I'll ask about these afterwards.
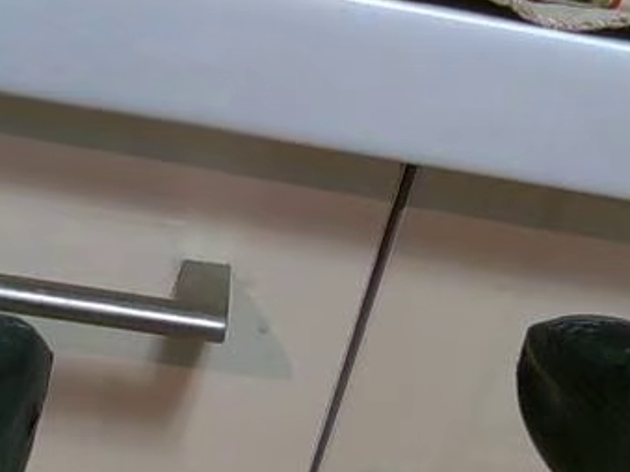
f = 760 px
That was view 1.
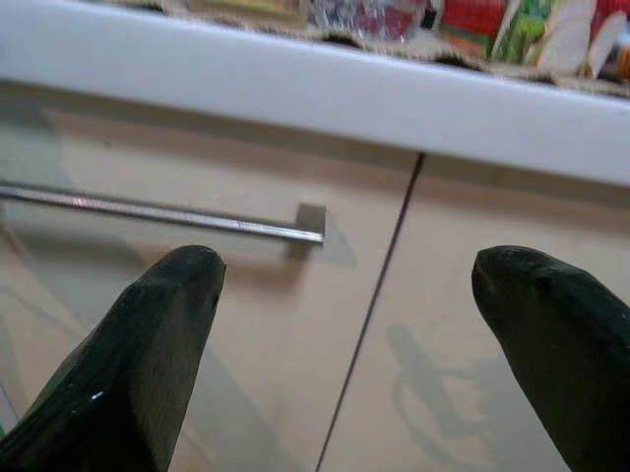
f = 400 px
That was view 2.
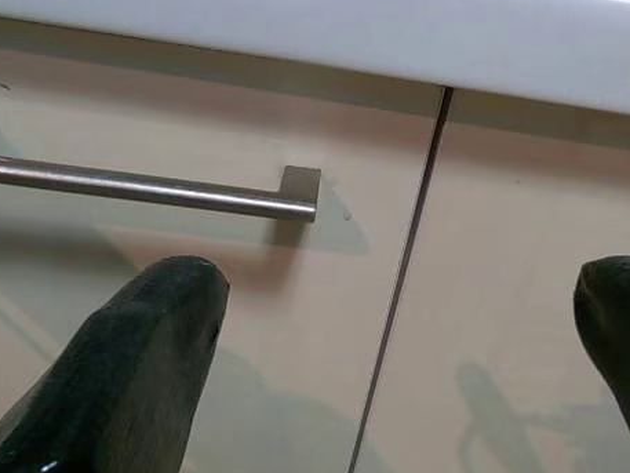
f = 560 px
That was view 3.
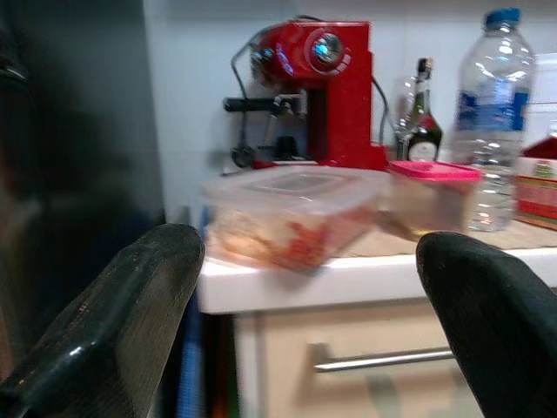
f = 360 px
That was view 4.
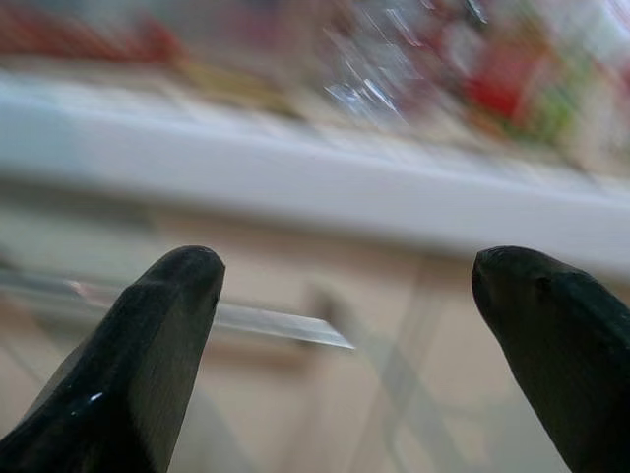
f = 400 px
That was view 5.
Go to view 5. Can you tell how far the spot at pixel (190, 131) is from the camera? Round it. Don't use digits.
Eighteen centimetres
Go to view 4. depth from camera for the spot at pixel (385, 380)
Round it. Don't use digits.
Thirty-seven centimetres
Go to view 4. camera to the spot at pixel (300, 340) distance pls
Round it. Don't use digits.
Thirty-four centimetres
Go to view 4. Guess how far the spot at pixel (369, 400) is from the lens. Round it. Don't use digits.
Thirty-seven centimetres
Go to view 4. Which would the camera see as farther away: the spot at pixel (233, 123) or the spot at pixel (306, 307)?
The spot at pixel (233, 123)
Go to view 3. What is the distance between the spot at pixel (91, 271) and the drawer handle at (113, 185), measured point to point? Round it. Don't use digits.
Seven centimetres
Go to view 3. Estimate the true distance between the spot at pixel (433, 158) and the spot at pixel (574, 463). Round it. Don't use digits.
Twenty-two centimetres
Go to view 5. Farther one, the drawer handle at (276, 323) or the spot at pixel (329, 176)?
The drawer handle at (276, 323)
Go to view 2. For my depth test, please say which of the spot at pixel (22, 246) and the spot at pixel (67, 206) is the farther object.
The spot at pixel (22, 246)
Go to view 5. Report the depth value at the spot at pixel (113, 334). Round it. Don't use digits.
Six centimetres
